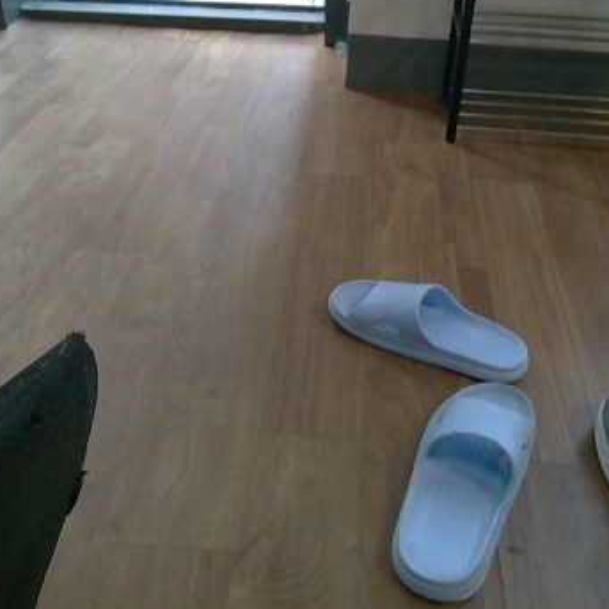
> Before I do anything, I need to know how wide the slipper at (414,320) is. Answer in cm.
8.6 cm
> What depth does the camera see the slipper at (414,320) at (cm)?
76.3 cm
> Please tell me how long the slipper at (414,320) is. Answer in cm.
22.5 cm
